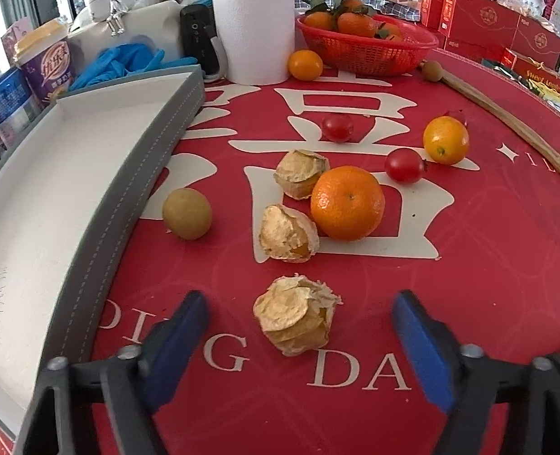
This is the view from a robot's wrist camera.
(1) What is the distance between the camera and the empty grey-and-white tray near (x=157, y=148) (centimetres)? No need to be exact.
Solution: 16 cm.
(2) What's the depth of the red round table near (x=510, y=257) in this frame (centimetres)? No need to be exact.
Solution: 12 cm.
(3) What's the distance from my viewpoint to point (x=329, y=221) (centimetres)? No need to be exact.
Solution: 12 cm.
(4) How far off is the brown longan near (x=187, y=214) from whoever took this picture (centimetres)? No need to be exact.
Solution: 13 cm.
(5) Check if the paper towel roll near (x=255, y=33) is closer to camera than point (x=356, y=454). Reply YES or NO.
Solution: NO.
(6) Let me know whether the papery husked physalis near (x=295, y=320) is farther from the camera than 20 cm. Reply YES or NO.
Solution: NO.
